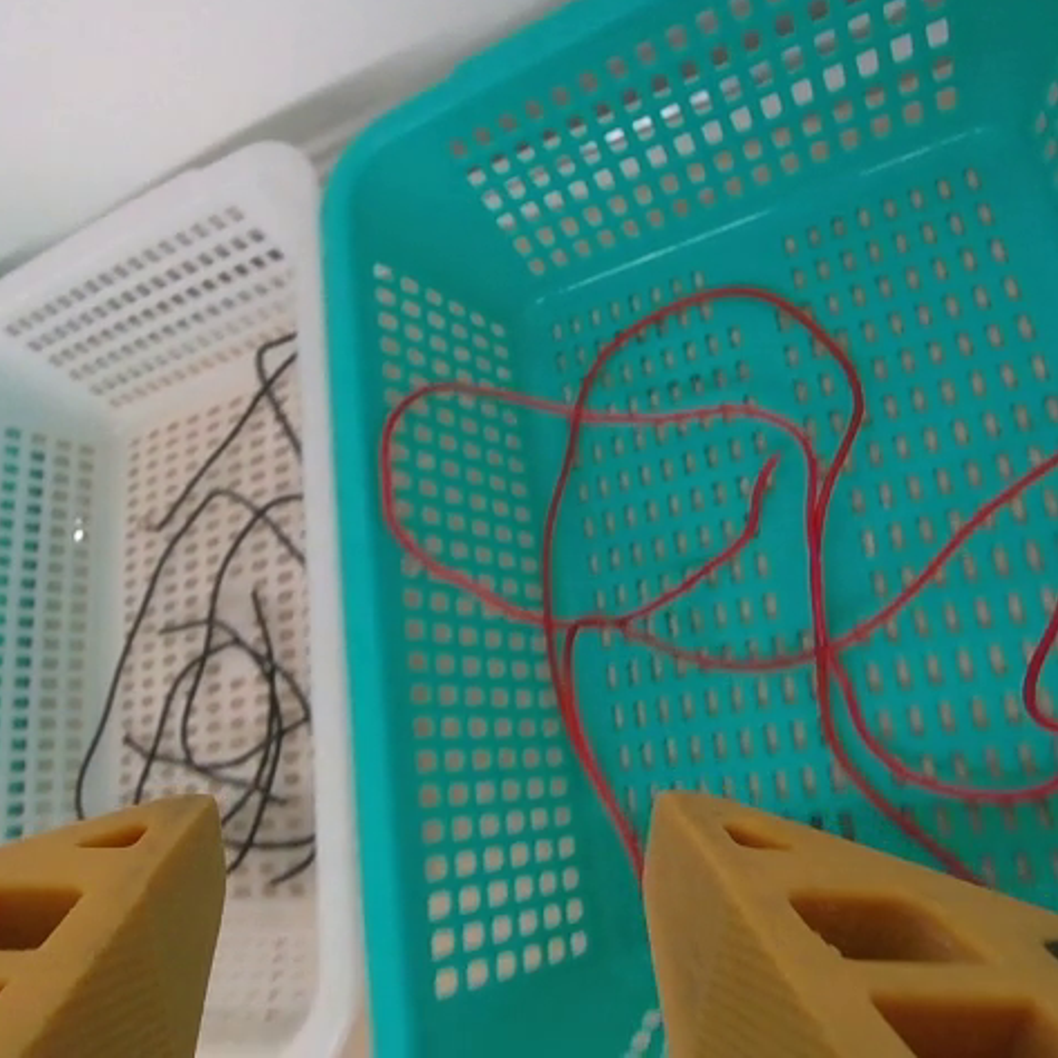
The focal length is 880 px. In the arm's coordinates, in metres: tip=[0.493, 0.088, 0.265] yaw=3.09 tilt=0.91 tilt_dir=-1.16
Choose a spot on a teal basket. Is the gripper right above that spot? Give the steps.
Teal basket: pixel (915, 162)
Where the gripper would land: (806, 812)
Offset right in the image ~ 0.067 m
Offset up in the image ~ 0.228 m
Image right, in the arm's axes = (cos(yaw), sin(yaw)) = (cos(3.09), sin(3.09)) = (-0.999, 0.052)
Image up, in the arm's axes = (-sin(yaw), cos(yaw)) = (-0.052, -0.999)
Move = offset right * image right + offset up * image up = 0.067 * (-0.999, 0.052) + 0.228 * (-0.052, -0.999) = (-0.079, -0.224) m
Goal = tip + move = (0.493, 0.088) + (-0.079, -0.224) = (0.414, -0.136) m
Length of the move = sqrt((-0.079)**2 + (-0.224)**2) = 0.238 m
Lined up (within 0.02 m)? 0.238 >= 0.02, so no
